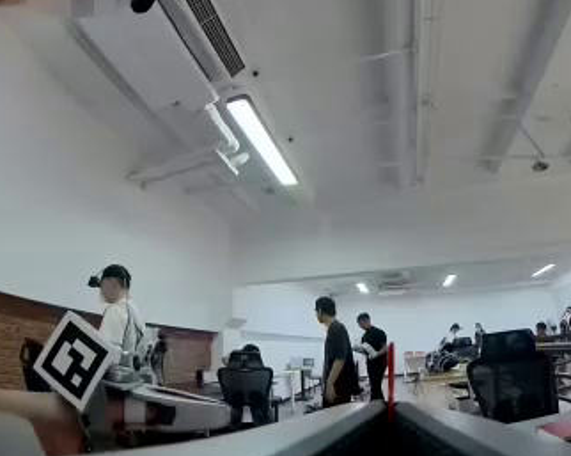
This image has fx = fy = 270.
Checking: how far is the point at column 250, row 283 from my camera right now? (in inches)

Depth: 162.3 in.

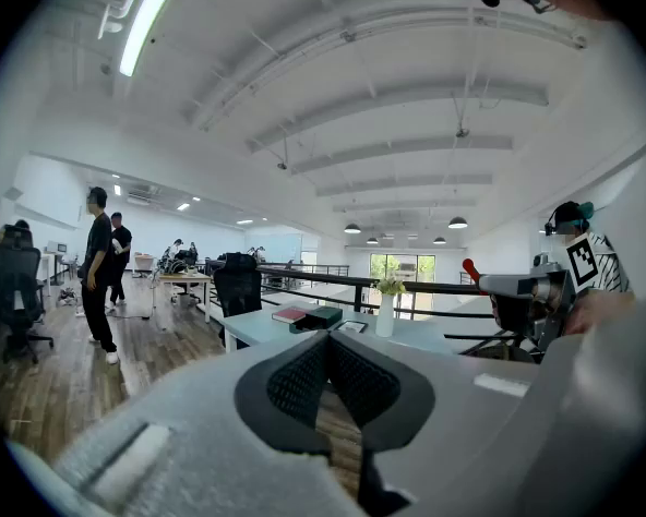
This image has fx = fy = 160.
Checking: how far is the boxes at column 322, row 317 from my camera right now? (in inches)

Depth: 36.5 in.

